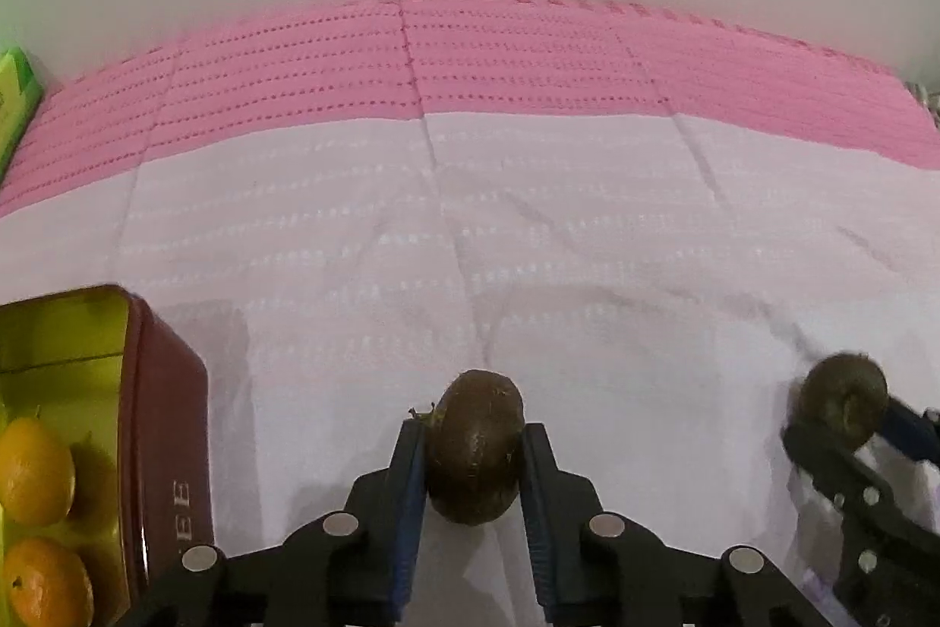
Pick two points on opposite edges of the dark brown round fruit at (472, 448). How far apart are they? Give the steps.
Actual size ≈ 4.0 cm
Endpoints: (466, 525), (480, 370)
Apparent size = sqrt((480 - 466)^2 + (525 - 370)^2) = 156 px
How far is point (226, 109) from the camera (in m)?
0.216
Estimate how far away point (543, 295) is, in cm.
17.4
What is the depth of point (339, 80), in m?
0.229
